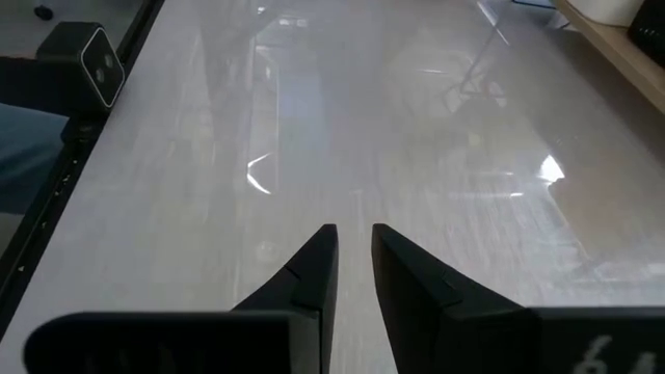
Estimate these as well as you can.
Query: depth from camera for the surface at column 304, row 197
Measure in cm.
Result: 23.7
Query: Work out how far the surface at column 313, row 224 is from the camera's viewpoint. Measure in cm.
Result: 22.6
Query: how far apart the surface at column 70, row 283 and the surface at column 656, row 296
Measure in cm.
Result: 37.8
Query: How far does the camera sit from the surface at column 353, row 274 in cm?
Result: 21.0
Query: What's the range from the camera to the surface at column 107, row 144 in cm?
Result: 23.5
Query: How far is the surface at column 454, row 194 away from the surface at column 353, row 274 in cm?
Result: 10.9
